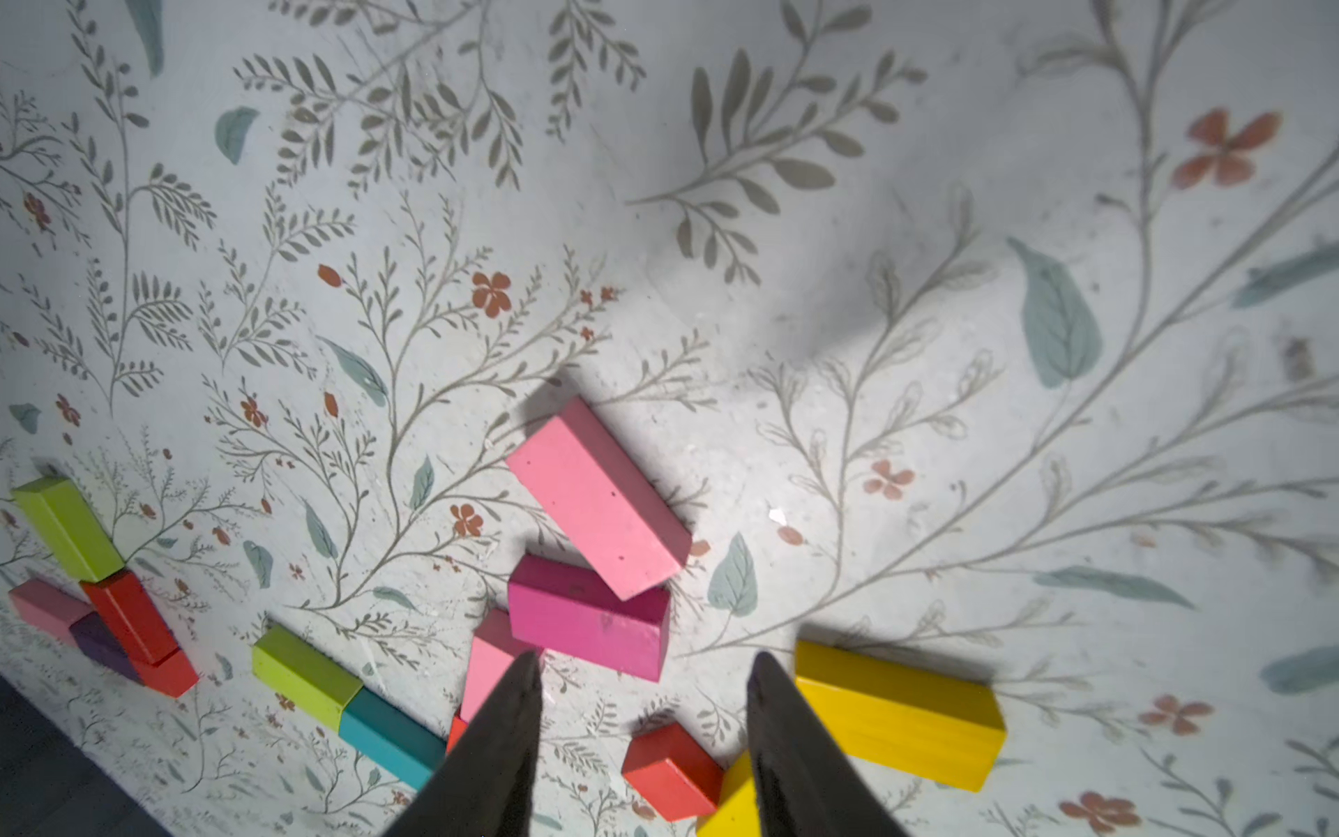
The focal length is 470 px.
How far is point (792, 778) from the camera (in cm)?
6.8
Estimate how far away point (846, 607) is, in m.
0.153
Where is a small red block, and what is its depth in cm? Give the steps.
Position in the image: (671, 771)
Edges: (648, 801), (702, 747)
Size in the image = √((702 − 648)² + (801 − 747)²) = 76 px
True size ≈ 3.2 cm
Distance from the camera = focal length × true size ÷ size in the image = 470 × 3.2 ÷ 76 = 19.8 cm
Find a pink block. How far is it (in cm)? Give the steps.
Position in the image: (574, 466)
Edges: (541, 429), (667, 579)
Size in the image = √((667 − 541)² + (579 − 429)²) = 196 px
True size ≈ 6.0 cm
Distance from the camera = focal length × true size ÷ size in the image = 470 × 6.0 ÷ 196 = 14.4 cm
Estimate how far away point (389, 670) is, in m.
0.252
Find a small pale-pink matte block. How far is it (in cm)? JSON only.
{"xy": [495, 646], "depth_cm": 19.4}
